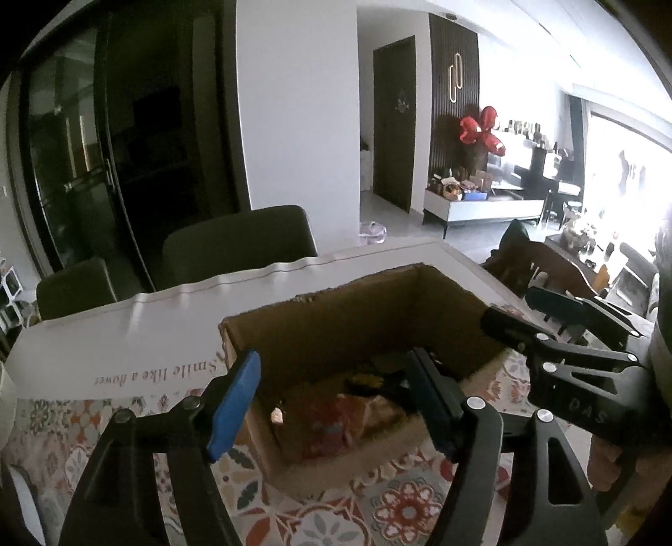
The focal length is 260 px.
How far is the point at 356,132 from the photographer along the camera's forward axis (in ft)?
3.85

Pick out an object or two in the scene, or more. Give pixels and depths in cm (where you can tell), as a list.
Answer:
- red wrapped packet [331, 424]: 26.3 cm
- open brown cardboard box [357, 318]: 28.5 cm
- patterned floral tablecloth [402, 507]

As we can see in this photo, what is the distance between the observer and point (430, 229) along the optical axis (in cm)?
243.3

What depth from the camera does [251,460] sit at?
241 mm

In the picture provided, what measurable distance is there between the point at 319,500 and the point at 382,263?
0.48 m

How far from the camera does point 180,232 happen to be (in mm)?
522

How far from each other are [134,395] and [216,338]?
0.18m

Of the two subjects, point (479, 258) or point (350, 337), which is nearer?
point (350, 337)

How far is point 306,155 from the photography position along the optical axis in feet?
3.82

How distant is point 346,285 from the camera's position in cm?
25.8

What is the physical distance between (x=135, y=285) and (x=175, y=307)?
4.077 ft

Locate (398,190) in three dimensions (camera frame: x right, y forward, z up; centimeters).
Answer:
(79.2, 289.4, 115.0)

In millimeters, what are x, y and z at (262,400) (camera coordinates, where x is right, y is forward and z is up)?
(-85, 284, -139)

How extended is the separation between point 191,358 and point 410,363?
1.244ft

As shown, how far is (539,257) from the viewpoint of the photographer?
1.742ft

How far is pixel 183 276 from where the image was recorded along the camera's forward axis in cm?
53.8

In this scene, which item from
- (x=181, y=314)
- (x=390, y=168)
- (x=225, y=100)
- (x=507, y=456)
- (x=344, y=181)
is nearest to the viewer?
(x=507, y=456)

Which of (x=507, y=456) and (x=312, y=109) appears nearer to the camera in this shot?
(x=507, y=456)
